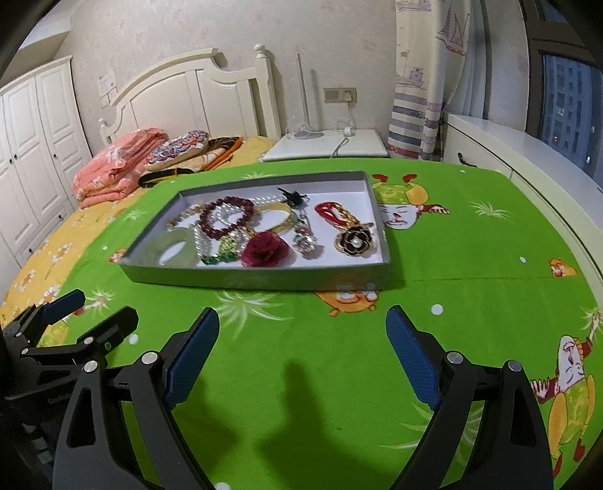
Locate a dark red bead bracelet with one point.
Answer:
[227,216]

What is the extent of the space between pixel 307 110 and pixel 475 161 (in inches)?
36.90

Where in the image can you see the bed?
(44, 241)

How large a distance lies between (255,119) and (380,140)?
0.70 m

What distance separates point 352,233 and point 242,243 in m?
0.12

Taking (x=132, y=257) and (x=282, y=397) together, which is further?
(x=132, y=257)

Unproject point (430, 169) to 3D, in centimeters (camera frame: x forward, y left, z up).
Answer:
(35.2, -22.7, 14.3)

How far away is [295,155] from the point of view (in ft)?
2.98

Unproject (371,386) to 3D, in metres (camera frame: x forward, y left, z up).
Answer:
(0.130, -0.045, -0.091)

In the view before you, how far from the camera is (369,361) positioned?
0.14 m

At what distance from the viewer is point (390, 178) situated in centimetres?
33.3

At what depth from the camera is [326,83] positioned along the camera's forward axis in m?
1.00

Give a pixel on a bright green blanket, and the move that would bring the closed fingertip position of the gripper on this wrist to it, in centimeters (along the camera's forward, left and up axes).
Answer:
[470, 248], offset (7.5, -18.0, 3.7)

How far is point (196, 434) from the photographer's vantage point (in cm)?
11.1

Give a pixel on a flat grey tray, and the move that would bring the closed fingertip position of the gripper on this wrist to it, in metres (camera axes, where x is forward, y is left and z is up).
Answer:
(264, 280), offset (0.061, 0.034, 0.011)

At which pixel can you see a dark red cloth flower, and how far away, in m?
(265, 248), 0.213 m

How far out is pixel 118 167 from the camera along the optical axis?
2.986 ft

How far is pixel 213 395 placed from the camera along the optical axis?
13.5 centimetres

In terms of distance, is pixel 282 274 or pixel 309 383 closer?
pixel 309 383

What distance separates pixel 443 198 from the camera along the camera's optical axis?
279 millimetres

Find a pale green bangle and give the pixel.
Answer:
(169,250)

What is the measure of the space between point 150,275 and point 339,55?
127.2 centimetres

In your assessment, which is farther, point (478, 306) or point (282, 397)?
point (478, 306)
